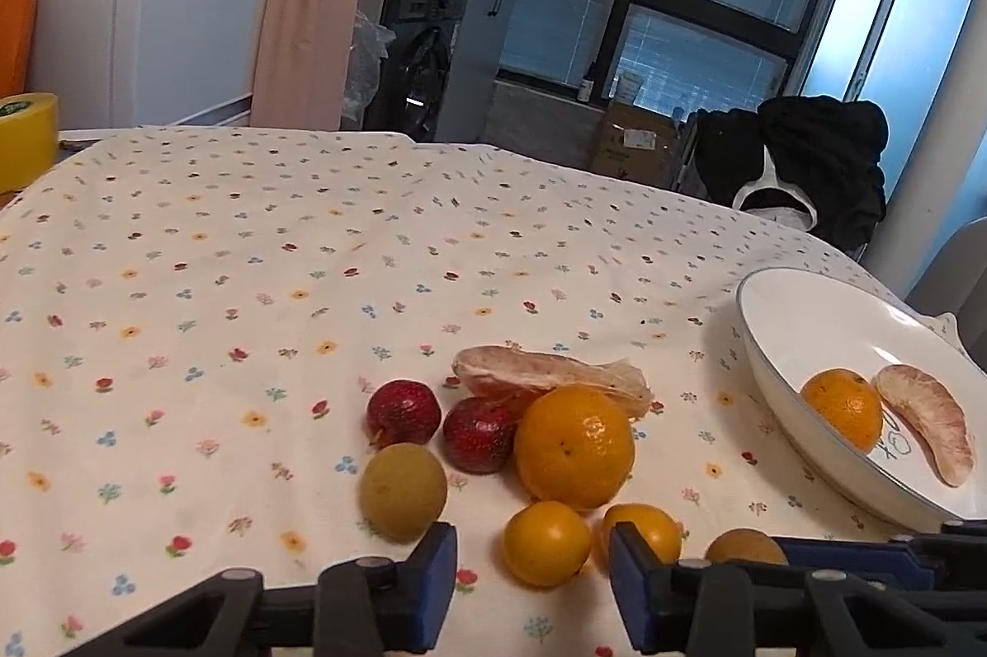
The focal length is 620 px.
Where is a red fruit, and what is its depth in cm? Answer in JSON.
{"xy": [402, 410], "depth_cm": 19.6}
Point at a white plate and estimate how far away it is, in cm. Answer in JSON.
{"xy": [805, 321], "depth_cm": 33.2}
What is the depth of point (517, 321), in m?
0.283
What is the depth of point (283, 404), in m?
0.204
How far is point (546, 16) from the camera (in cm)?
242.1
